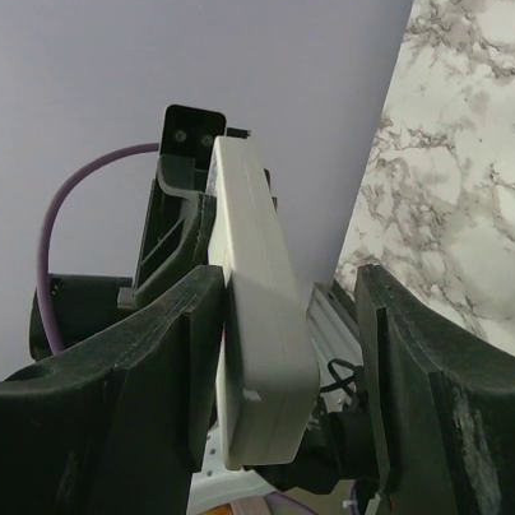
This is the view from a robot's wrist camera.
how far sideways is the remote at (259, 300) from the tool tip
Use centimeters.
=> left by 0.8 cm
